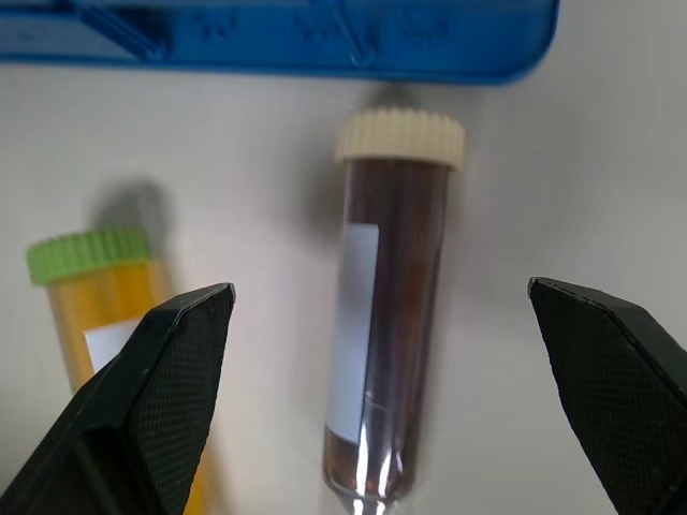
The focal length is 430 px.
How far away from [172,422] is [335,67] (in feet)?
0.38

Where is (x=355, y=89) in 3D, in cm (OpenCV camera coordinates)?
(0.6, -5.6, 14.3)

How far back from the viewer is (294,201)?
147 millimetres

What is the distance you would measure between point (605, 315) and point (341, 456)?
0.281ft

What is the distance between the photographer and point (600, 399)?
73 millimetres

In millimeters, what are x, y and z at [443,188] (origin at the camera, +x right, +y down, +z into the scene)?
(30, -19, 122)

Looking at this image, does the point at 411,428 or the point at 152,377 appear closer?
the point at 152,377

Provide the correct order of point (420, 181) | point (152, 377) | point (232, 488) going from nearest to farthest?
point (152, 377)
point (420, 181)
point (232, 488)

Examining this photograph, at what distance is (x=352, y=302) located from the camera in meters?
0.12

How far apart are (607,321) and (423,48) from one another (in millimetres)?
100

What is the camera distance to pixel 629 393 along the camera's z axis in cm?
6.6

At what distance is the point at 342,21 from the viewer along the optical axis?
12.8 cm

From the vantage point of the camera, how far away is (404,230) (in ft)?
0.38

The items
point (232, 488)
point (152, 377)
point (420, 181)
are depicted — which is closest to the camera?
point (152, 377)

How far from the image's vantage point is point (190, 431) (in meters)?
0.07

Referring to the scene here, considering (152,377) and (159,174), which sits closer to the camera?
(152,377)

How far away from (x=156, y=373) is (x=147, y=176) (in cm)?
11.5

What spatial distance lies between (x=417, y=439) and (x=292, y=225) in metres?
0.08

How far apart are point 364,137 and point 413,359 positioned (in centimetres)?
6.5

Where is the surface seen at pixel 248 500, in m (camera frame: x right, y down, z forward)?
(-0.033, 0.091, 0.155)

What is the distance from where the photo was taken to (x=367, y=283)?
11.9 centimetres

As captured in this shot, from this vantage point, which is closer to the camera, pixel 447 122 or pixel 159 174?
pixel 447 122

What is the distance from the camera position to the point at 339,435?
0.413 ft
